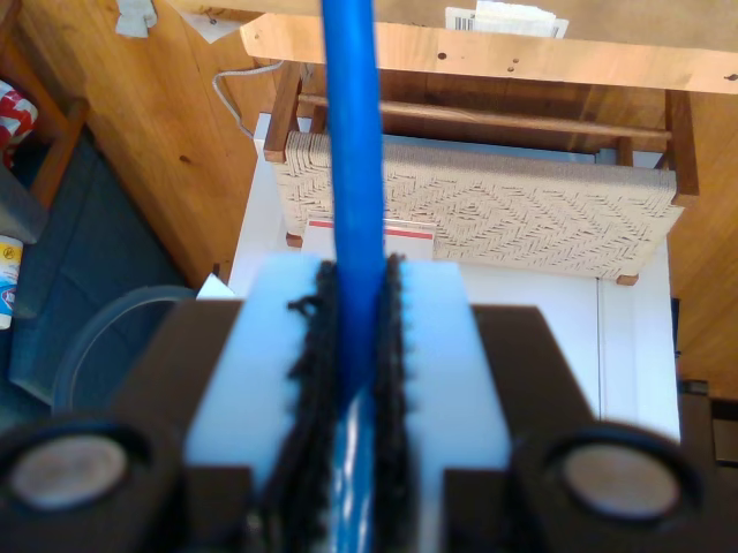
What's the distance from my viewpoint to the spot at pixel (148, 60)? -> 1.78 m
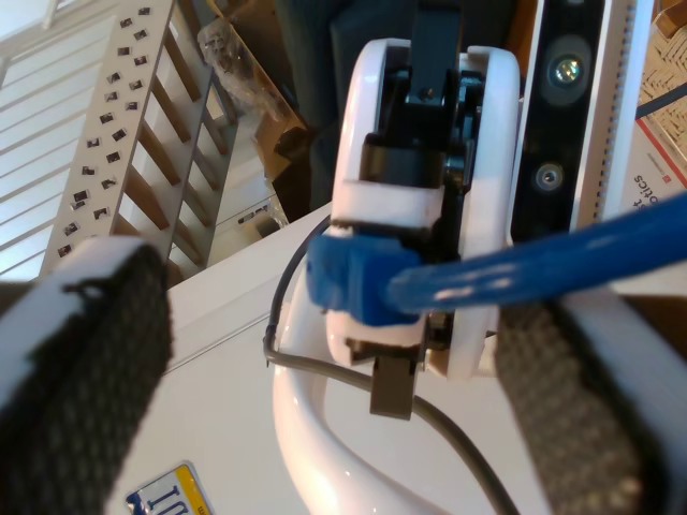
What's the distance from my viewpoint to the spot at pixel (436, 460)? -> 1.29 m
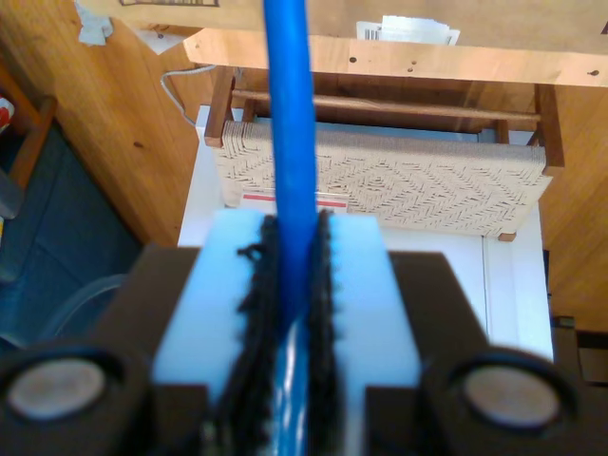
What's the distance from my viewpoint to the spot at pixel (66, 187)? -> 2.17 m
